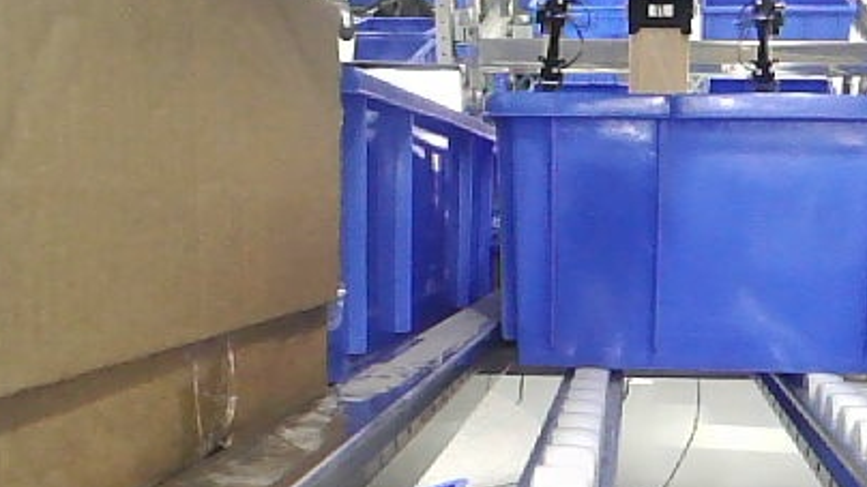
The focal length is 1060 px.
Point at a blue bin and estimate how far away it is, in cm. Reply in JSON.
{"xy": [767, 207], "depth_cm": 65.5}
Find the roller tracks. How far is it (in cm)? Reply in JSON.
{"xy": [563, 466], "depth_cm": 42.2}
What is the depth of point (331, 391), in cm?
55.3
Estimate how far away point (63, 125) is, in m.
0.287
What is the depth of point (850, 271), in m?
0.665
